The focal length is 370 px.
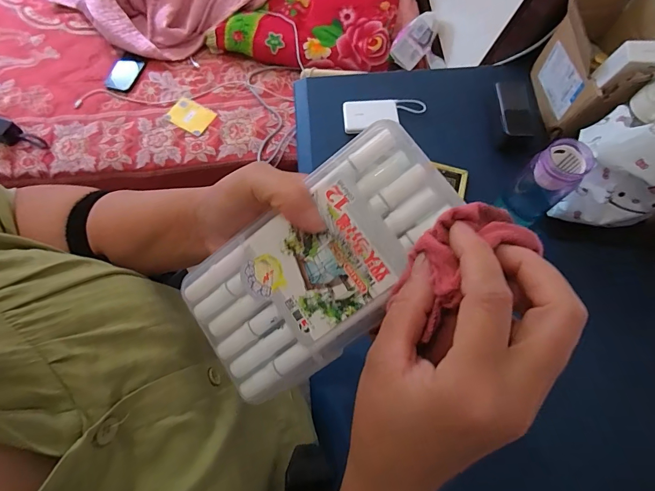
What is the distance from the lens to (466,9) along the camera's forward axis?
4.070 ft

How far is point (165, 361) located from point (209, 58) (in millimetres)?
1291

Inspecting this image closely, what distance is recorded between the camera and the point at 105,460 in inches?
6.97

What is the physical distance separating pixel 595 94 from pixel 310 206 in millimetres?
669

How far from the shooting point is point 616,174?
57.2cm

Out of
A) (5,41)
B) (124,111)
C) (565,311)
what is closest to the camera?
(565,311)

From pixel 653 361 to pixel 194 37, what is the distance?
1.49 metres

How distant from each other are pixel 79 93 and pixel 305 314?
1383 mm

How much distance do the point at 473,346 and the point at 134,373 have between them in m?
0.18

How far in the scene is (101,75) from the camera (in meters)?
1.22

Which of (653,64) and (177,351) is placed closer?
(177,351)

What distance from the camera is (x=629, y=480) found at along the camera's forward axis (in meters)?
0.54

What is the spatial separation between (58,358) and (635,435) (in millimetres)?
757

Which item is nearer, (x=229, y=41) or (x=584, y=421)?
(x=584, y=421)

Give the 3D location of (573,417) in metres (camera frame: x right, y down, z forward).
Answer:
(0.414, 0.291, 0.632)

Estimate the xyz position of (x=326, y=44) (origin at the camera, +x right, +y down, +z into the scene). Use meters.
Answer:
(-0.006, -0.645, 1.187)

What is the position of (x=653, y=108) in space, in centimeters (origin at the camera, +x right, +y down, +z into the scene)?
(47.8, -20.1, 55.4)

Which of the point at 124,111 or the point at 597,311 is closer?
the point at 597,311

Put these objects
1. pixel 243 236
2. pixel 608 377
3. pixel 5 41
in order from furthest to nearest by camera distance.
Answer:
pixel 5 41 > pixel 608 377 > pixel 243 236

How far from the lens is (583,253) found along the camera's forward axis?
723 mm

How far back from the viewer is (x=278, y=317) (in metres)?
0.22

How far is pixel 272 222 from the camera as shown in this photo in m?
0.22

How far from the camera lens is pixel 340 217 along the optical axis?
0.21 m
